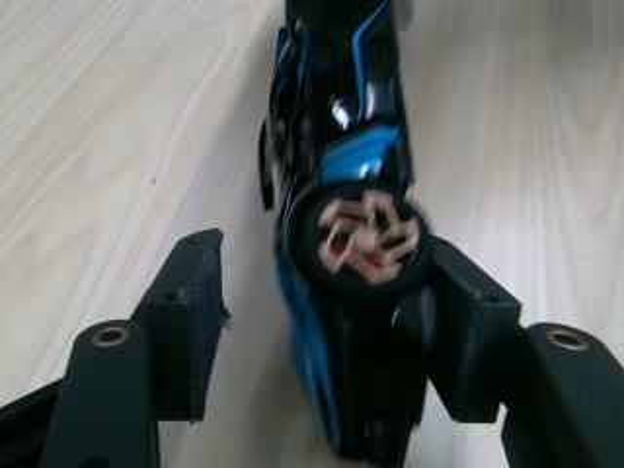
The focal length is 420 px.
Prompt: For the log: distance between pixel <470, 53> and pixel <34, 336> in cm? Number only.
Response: 20.8

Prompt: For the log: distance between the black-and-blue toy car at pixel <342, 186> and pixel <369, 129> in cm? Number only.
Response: 1.3

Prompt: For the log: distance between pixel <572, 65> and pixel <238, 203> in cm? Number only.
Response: 15.5

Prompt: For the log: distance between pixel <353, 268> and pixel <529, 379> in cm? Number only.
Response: 3.1

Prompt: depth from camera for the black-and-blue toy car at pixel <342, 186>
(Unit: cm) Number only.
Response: 7.6

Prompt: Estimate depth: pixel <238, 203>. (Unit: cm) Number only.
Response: 15.5

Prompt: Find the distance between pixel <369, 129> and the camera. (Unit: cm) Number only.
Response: 8.1

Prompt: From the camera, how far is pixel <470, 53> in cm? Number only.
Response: 19.6

